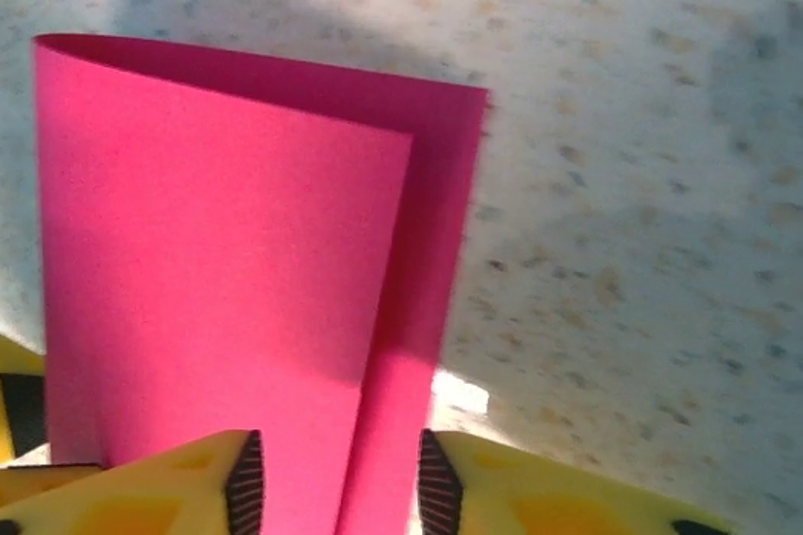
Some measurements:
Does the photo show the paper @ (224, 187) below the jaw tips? no
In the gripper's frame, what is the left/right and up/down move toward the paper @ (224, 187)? left: 2.1 cm; up: 3.3 cm
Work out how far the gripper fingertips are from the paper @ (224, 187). 5.0 cm
